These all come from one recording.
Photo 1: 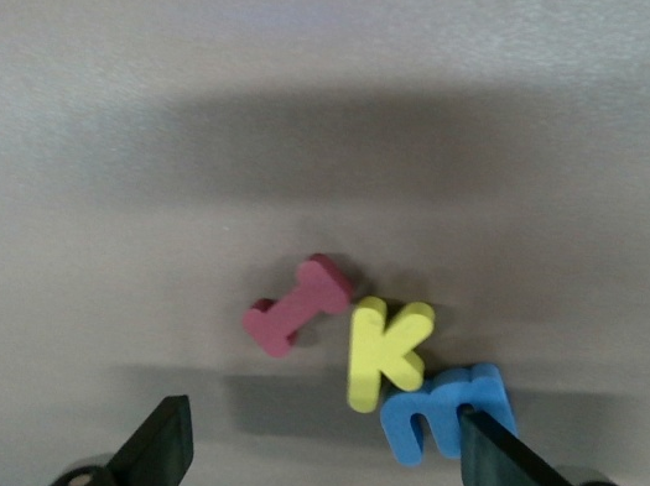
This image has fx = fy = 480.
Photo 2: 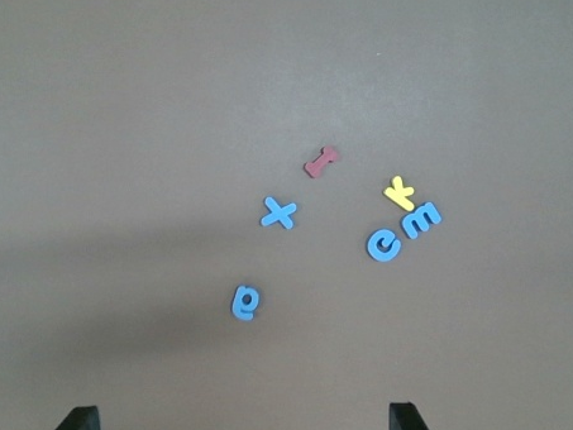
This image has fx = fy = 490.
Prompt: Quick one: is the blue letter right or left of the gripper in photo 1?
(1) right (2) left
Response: (1) right

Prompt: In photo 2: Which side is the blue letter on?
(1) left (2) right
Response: (2) right

